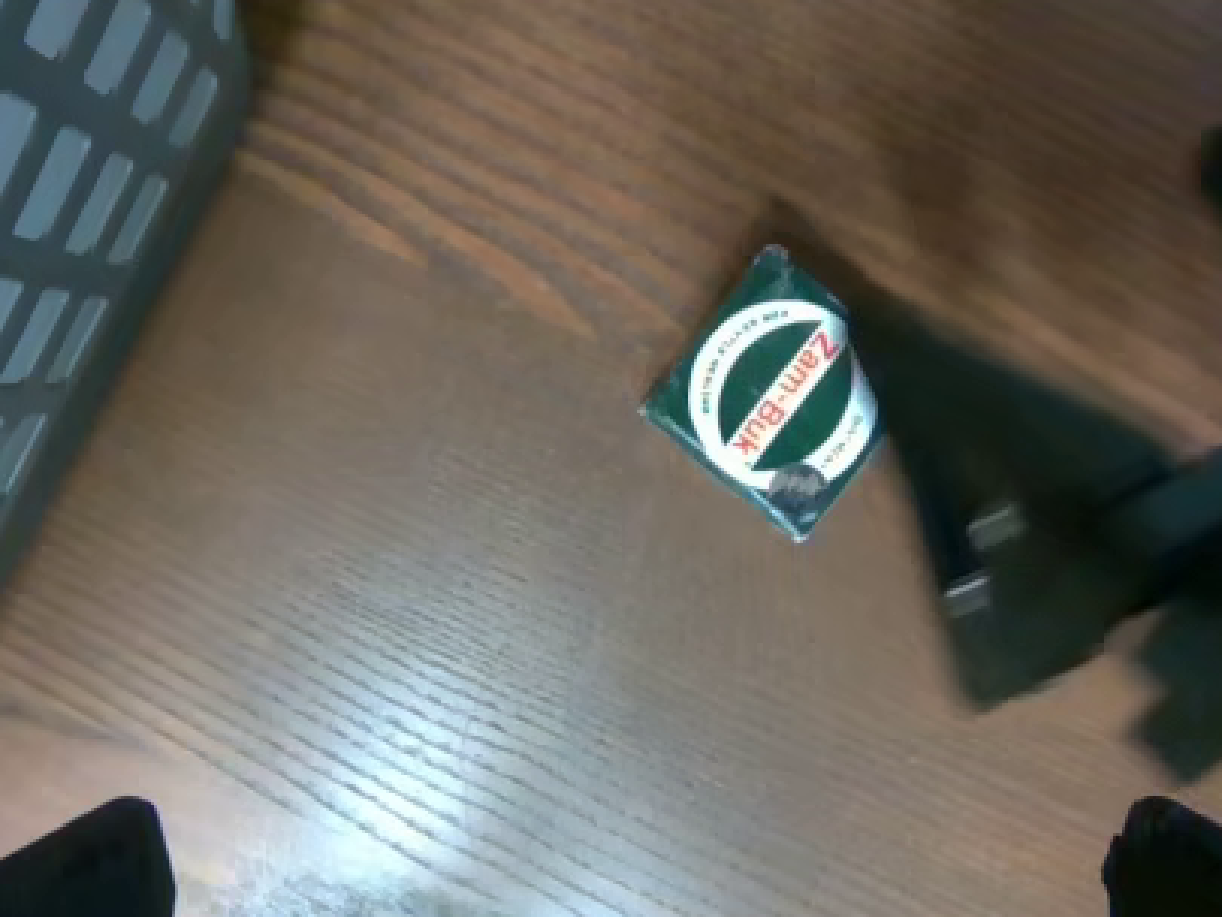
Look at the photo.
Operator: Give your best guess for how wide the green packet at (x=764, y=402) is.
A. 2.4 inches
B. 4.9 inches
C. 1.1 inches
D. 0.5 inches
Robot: A. 2.4 inches
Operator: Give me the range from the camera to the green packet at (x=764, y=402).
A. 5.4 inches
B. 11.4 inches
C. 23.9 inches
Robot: B. 11.4 inches
